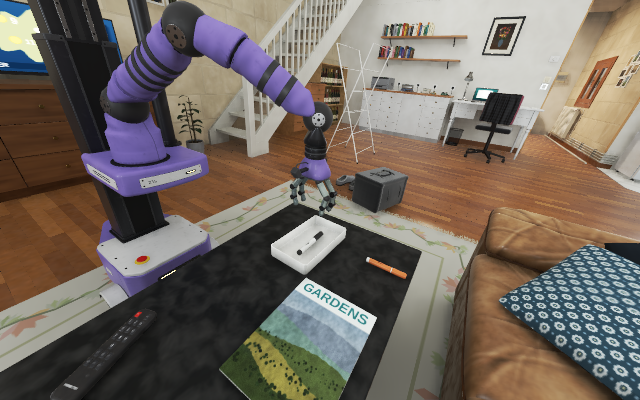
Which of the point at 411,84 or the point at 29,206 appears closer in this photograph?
the point at 29,206

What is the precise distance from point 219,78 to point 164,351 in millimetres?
3413

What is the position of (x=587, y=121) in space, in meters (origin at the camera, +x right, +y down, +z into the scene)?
(5.234, -1.536, 4.524)

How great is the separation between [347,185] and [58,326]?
2.017 metres

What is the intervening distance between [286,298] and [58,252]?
146.2 cm

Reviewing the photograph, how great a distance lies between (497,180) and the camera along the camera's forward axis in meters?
2.787

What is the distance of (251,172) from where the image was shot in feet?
7.973

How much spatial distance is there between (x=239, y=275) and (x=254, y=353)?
0.743 feet

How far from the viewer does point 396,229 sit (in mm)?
1660

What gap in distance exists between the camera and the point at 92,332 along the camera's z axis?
1.576 ft

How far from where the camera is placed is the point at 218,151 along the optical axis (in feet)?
9.772

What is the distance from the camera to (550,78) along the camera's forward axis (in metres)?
3.640

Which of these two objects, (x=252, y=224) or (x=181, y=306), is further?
(x=252, y=224)

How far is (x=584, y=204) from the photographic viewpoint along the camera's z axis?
91.95 inches

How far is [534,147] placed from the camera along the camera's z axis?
15.724ft

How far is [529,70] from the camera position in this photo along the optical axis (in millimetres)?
3738

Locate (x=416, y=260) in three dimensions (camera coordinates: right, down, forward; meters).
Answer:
(0.315, 0.198, 0.756)

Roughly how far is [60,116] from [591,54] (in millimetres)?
9614

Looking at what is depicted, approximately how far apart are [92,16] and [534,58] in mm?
5320

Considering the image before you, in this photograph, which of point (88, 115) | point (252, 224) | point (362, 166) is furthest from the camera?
point (362, 166)

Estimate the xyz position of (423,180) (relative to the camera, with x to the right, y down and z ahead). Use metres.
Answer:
(1.164, -0.219, 2.600)

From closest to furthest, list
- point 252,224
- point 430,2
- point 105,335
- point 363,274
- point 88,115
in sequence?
point 105,335
point 363,274
point 88,115
point 252,224
point 430,2

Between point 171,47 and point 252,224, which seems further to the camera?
point 252,224
